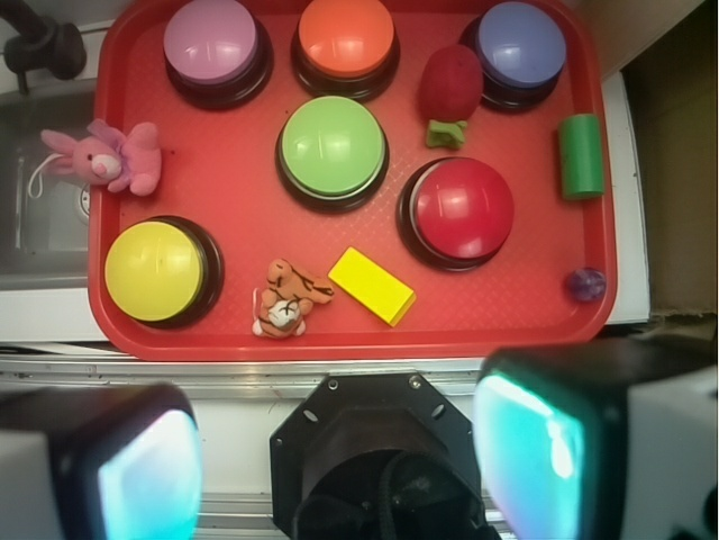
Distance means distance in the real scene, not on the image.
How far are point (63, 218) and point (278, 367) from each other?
21.3 centimetres

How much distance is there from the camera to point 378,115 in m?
0.29

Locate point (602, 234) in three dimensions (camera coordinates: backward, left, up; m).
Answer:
(-0.285, -0.209, 0.033)

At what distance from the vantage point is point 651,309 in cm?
29.4

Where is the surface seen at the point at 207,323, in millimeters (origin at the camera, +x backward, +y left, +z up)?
(-283, 103, -37)

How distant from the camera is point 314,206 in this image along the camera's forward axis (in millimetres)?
279

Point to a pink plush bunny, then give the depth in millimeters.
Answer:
[107,159], 248 millimeters

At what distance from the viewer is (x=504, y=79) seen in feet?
0.90

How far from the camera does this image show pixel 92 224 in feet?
0.89

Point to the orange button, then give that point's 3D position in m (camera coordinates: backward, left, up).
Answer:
[345,44], at (-0.258, -0.003, 0.165)

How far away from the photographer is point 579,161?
0.912 feet

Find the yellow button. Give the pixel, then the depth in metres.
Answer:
(158, 270), 0.252 metres

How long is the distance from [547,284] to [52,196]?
40.9 cm

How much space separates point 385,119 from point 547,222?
0.15 meters

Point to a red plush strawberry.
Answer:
(449, 89)

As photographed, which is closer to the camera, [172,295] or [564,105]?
[172,295]

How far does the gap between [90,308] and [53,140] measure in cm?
12.8

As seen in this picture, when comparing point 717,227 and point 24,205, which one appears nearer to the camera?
point 717,227

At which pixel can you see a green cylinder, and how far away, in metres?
(580, 154), 0.277 metres

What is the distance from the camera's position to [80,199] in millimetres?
288

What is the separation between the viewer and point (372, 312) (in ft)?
0.93

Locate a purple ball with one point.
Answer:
(584, 284)
